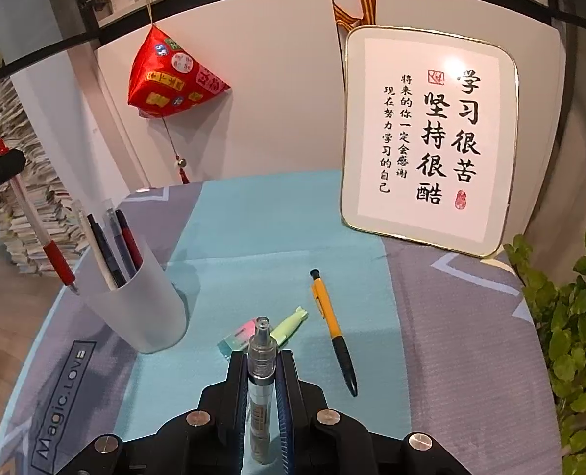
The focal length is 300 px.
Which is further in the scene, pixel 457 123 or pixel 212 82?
pixel 212 82

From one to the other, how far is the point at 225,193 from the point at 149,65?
290mm

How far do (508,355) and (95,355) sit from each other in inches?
16.30

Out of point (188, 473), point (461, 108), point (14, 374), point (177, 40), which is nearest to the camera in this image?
point (188, 473)

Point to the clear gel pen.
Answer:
[261,378]

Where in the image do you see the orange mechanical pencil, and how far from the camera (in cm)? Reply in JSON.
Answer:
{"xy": [334, 329], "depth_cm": 25.0}

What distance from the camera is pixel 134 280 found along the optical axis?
0.204 m

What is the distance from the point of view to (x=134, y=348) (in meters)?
0.250

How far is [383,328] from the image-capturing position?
25.1cm

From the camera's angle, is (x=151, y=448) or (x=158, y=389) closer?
(x=151, y=448)

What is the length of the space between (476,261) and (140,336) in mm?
353

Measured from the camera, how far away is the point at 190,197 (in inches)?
17.98

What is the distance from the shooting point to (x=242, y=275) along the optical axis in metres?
0.318

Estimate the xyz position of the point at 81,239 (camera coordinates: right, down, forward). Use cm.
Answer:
(-81.0, -2.0, 96.3)

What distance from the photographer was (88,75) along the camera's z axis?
1.658ft

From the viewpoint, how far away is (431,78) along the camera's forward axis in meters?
0.265

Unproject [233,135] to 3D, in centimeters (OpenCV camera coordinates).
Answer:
(-12.8, -23.4, 64.7)

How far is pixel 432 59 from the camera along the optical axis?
0.845 feet

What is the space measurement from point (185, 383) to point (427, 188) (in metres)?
0.309
